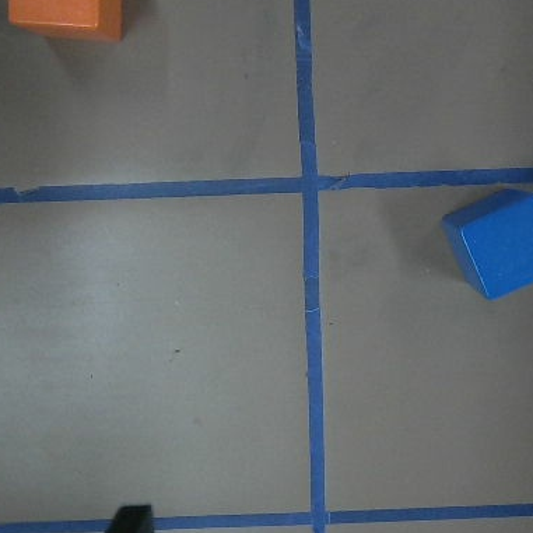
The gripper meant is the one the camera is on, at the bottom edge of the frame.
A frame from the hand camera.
Operator: left or right to line up w/ the blue block?
Robot: right
Operator: How far forward of the tool tip is the blue block, along the tool axis?
Robot: roughly 8.8 inches
Operator: As seen by the hand camera, should the hand move up or down to line up on the blue block?
Robot: up
